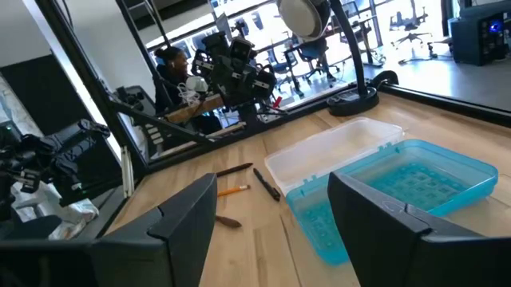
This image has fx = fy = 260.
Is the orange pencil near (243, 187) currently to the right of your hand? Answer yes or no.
no

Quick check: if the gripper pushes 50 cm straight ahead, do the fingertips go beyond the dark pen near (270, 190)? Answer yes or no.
yes

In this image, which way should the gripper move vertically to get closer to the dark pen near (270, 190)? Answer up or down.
down

